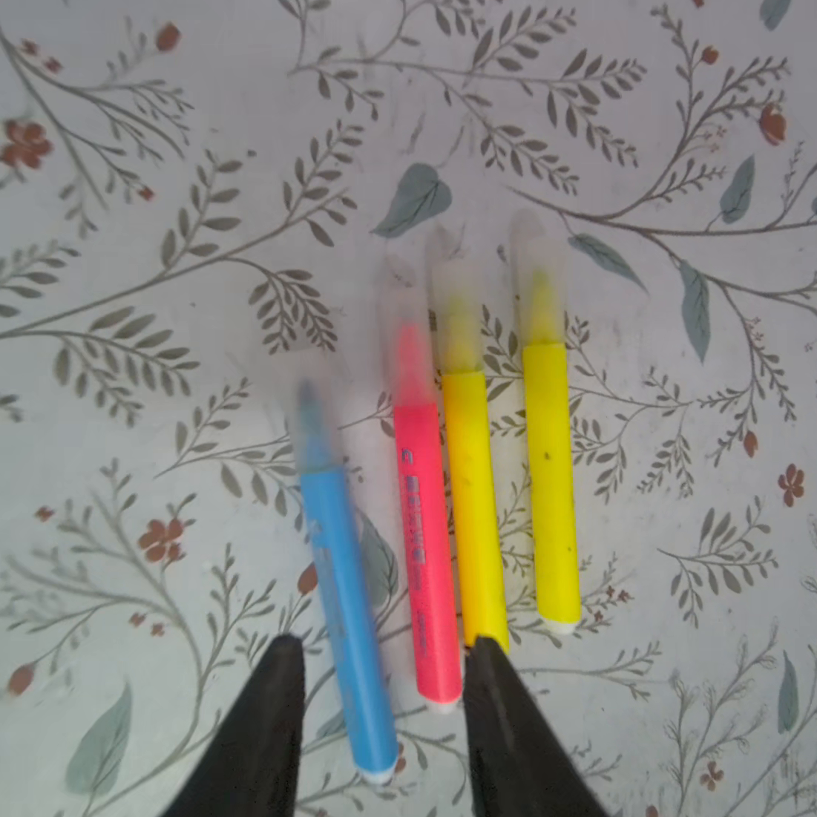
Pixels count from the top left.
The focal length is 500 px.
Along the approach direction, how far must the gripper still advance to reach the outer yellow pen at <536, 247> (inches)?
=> ~4.7 inches
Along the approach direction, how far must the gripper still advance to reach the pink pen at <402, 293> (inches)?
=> ~4.0 inches
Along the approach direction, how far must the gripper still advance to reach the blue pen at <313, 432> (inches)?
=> ~3.1 inches
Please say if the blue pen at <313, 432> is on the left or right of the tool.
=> left
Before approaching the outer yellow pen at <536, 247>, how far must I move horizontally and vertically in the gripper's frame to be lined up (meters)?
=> right 0.057 meters; up 0.047 meters
